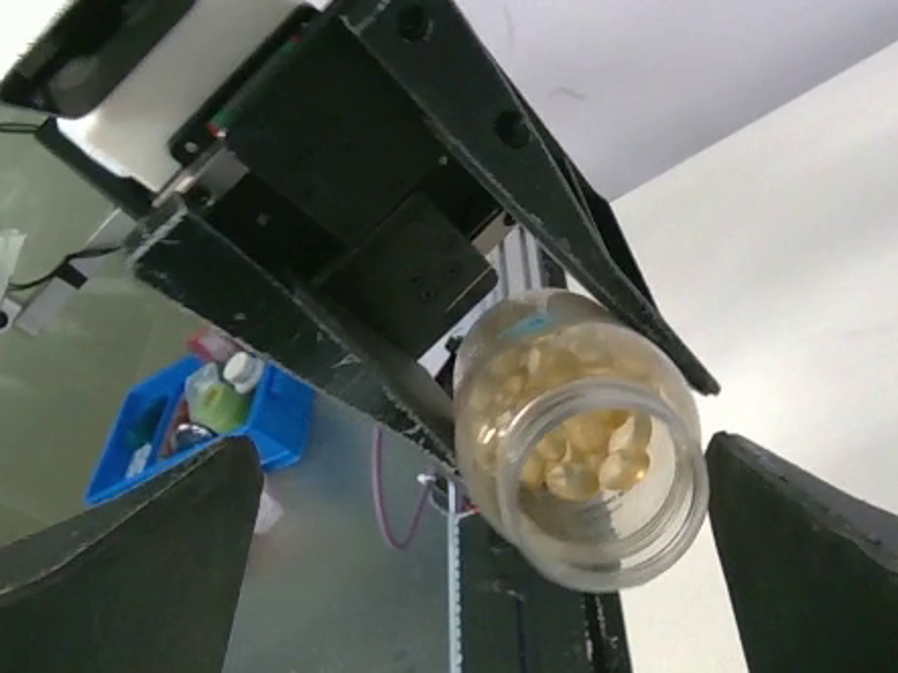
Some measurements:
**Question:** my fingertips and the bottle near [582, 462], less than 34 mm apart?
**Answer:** Yes

